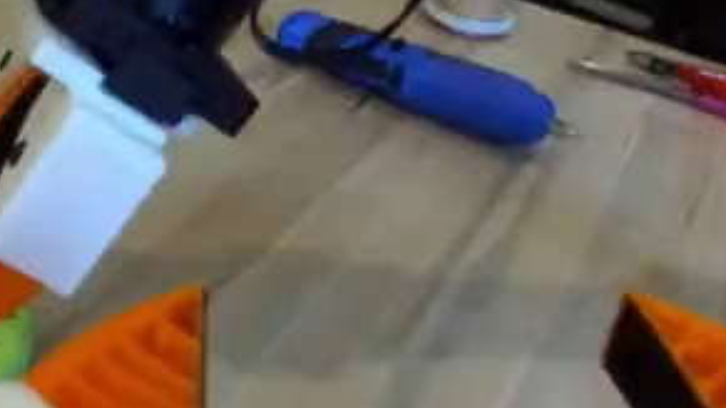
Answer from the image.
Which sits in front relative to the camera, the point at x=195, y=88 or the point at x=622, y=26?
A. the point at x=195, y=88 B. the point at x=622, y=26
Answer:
A. the point at x=195, y=88
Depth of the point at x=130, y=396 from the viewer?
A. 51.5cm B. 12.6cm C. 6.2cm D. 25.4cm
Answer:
B. 12.6cm
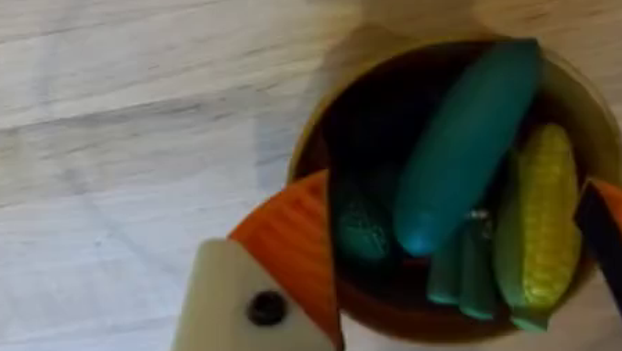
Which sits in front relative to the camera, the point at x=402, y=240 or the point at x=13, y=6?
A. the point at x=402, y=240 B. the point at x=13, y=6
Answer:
A. the point at x=402, y=240
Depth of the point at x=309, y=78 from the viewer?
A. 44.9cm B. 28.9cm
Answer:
B. 28.9cm
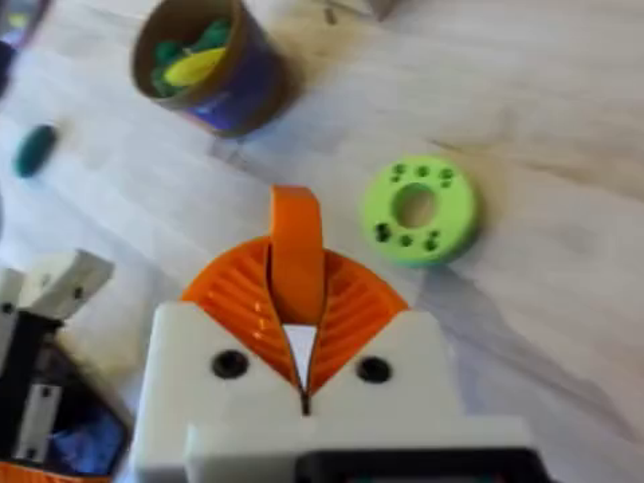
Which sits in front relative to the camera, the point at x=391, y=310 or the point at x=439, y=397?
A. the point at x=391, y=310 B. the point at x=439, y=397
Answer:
B. the point at x=439, y=397
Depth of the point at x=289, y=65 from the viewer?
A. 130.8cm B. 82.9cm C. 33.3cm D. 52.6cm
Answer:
D. 52.6cm
